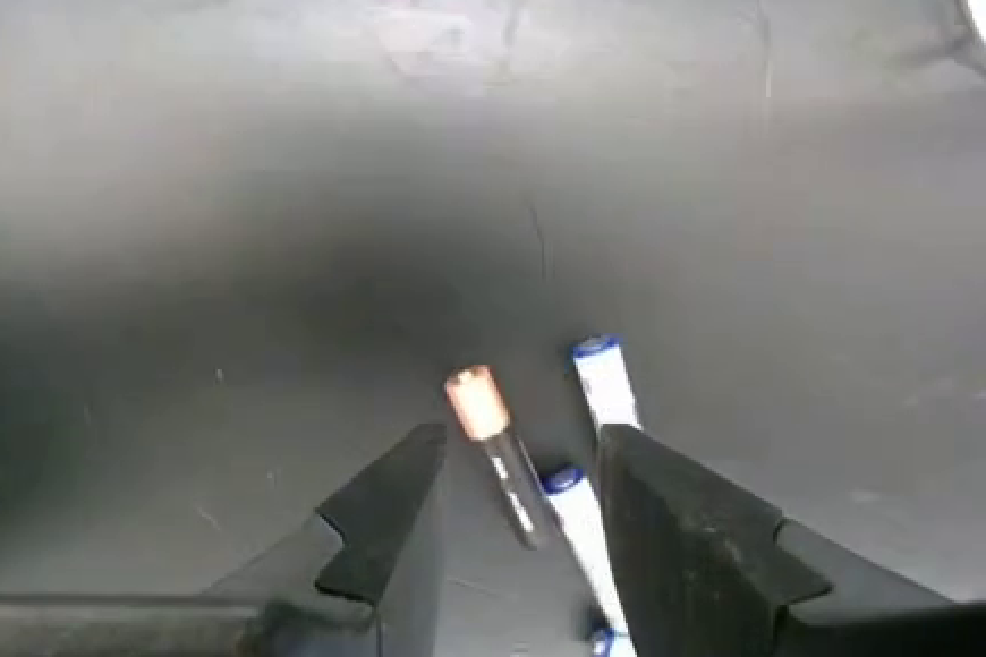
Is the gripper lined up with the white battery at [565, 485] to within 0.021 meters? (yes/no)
no

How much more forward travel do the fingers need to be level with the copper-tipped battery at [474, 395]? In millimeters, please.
around 48 millimeters

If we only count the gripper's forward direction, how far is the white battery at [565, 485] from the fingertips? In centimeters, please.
around 5.1 centimeters

